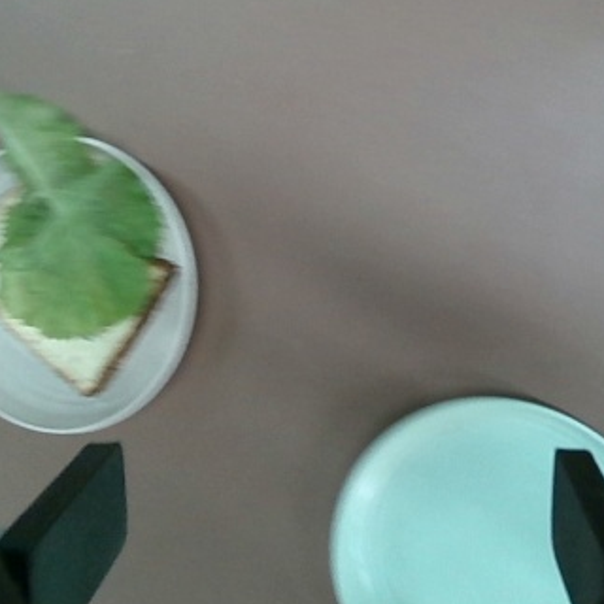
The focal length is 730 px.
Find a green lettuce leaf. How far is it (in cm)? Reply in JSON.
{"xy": [83, 221], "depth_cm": 48.0}
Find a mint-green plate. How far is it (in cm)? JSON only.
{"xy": [440, 548], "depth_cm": 44.7}
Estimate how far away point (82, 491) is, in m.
0.129
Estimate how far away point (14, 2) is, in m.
0.519
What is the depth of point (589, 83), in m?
0.440
